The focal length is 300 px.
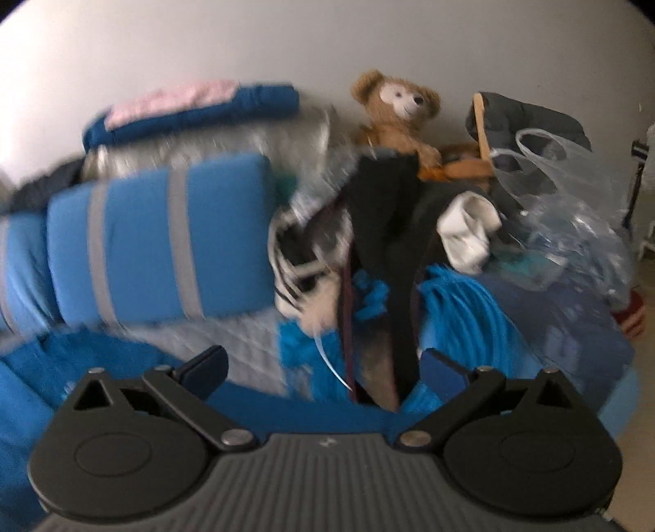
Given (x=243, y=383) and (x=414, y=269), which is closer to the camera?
(x=414, y=269)

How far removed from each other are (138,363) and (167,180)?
37.0 centimetres

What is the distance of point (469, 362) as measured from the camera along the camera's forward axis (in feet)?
0.970

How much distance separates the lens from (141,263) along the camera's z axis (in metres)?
0.553

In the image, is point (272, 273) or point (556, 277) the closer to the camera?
point (556, 277)

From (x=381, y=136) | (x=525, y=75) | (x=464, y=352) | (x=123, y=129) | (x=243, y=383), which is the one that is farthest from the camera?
(x=525, y=75)

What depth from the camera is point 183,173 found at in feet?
1.853

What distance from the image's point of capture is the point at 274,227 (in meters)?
0.601

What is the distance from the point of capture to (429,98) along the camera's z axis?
0.727 metres

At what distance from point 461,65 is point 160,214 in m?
1.072

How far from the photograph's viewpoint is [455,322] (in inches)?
13.14

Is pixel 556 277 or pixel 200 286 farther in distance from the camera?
pixel 200 286

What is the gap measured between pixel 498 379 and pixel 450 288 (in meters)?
0.294

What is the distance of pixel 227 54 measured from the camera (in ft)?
2.280

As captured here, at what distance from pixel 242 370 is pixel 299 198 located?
33.5cm

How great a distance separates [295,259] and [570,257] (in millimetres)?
529

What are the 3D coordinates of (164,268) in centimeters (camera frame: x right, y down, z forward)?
(-32.9, -1.6, 56.5)

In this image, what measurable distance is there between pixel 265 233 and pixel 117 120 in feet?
1.492

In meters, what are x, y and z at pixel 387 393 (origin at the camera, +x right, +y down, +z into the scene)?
(0.086, 0.160, 0.391)

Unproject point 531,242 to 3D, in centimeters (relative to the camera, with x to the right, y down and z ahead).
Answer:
(42.8, -7.1, 52.7)

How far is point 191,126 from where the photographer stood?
0.571m

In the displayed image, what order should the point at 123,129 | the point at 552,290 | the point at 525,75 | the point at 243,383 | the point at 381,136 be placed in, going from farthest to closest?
the point at 525,75 > the point at 381,136 > the point at 123,129 > the point at 243,383 > the point at 552,290

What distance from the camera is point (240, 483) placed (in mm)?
43
